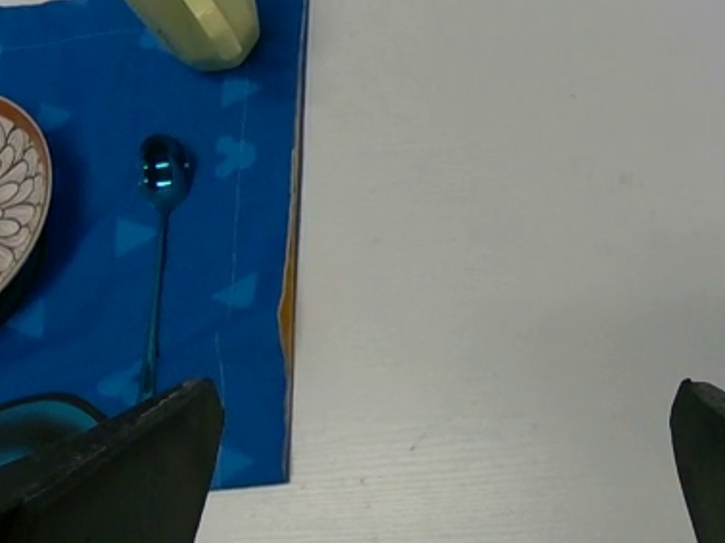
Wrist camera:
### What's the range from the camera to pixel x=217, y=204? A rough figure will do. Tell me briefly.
Somewhere near 55 cm.

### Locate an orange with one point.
I don't see the orange anywhere in the frame.

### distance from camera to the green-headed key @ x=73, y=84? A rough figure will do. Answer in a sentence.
I'd need a view that shows the green-headed key, and this one doesn't.

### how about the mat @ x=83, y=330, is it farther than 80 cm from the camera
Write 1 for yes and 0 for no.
0

